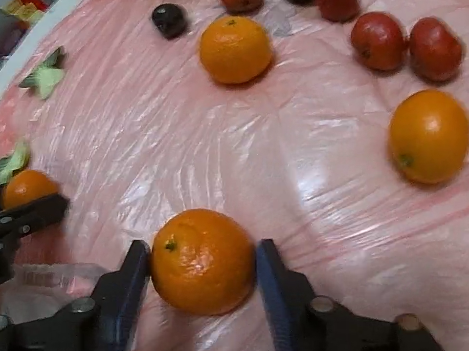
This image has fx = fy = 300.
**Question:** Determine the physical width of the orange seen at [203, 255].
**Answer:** That'd be about 3.9 cm.

